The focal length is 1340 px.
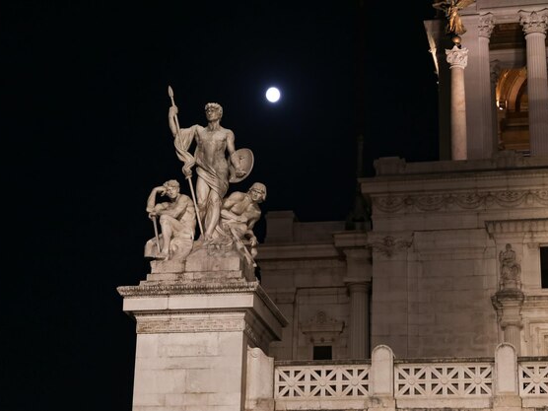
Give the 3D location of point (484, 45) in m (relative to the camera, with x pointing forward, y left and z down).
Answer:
(59.84, -9.38, -7.12)

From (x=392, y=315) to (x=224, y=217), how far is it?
712 inches

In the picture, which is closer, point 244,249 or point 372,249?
point 244,249

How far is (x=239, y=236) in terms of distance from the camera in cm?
2820

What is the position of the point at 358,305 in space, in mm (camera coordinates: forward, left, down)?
(49248, -3096, 3657)

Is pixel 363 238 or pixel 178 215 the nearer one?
pixel 178 215

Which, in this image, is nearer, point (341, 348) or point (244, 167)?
point (244, 167)

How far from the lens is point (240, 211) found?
28.5 metres

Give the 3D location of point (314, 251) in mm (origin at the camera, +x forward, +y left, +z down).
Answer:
(51016, -1557, 1764)

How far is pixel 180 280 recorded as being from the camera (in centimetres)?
2730

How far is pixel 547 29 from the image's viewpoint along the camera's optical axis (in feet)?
197

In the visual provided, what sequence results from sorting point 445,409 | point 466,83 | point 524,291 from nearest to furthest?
1. point 445,409
2. point 524,291
3. point 466,83

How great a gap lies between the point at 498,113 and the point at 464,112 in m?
12.0

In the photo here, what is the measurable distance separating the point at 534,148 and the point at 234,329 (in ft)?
105

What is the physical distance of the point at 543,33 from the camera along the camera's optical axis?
195ft

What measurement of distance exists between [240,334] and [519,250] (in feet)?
66.3

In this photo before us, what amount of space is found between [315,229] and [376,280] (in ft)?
24.0

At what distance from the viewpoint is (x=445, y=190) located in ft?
152

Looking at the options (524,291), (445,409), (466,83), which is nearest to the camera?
(445,409)

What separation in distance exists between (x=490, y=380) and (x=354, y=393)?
2.67 meters

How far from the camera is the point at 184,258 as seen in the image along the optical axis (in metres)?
27.6

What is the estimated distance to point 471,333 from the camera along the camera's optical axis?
44028 millimetres

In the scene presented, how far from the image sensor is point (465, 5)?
5939 centimetres
